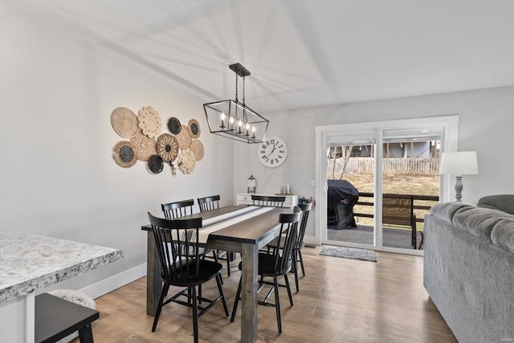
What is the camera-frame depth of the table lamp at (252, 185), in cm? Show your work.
Edges: (251, 174), (251, 193)
Real size parallel to the image plane ≈ 36.8 cm
Size in the image = 193 − 174 = 19 px
Focal length ≈ 240 px
Distance = focal length × real size ÷ size in the image = 240 × 36.8 ÷ 19 = 464.8 cm
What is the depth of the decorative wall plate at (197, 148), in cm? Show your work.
Edges: (193, 139), (202, 159)
Real size parallel to the image plane ≈ 34.6 cm
Size in the image = √((202 − 193)² + (159 − 139)²) = 22 px
Distance = focal length × real size ÷ size in the image = 240 × 34.6 ÷ 22 = 377.5 cm
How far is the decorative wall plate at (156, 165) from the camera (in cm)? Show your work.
Edges: (155, 154), (155, 174)
Real size parallel to the image plane ≈ 25.4 cm
Size in the image = 174 − 154 = 20 px
Distance = focal length × real size ÷ size in the image = 240 × 25.4 ÷ 20 = 304.8 cm
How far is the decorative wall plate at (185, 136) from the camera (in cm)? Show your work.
Edges: (181, 125), (189, 148)
Real size parallel to the image plane ≈ 36.0 cm
Size in the image = √((189 − 181)² + (148 − 125)²) = 24 px
Distance = focal length × real size ÷ size in the image = 240 × 36.0 ÷ 24 = 360.0 cm
